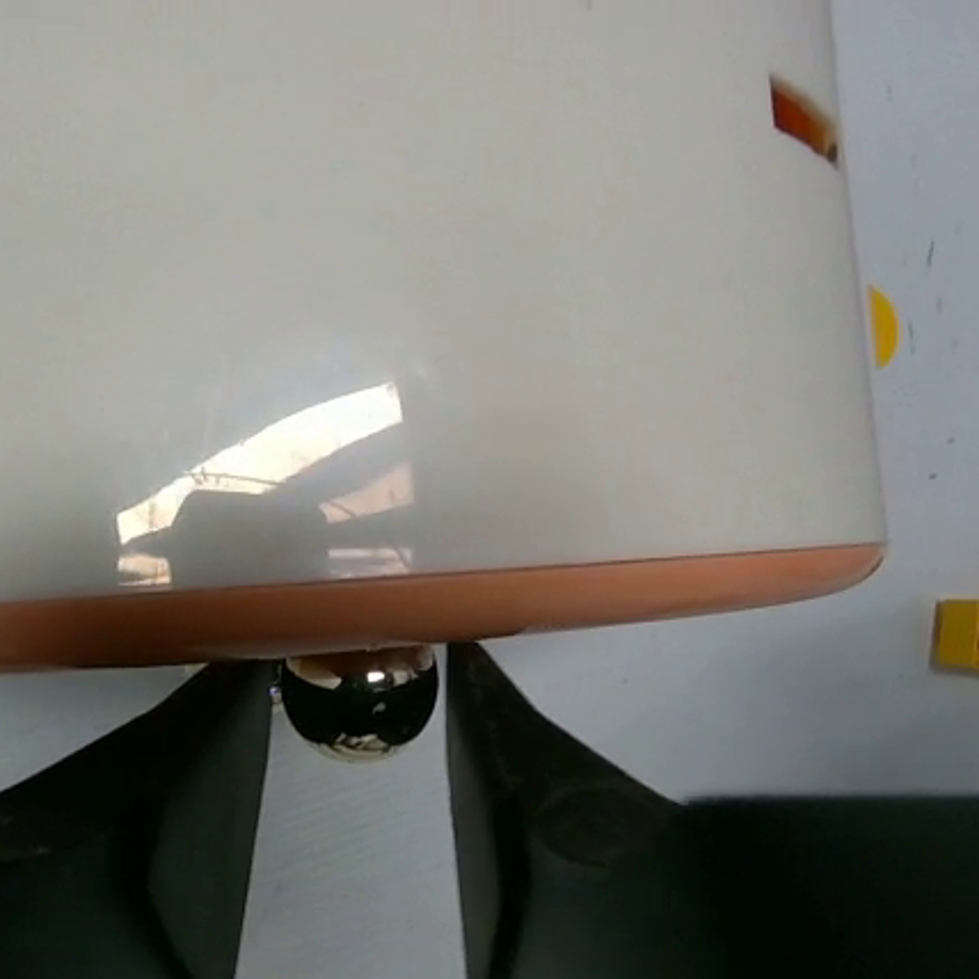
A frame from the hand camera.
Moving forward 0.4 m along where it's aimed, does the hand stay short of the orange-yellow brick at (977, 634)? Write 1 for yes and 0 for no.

0

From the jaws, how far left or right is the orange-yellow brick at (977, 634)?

Right: 28.1 cm

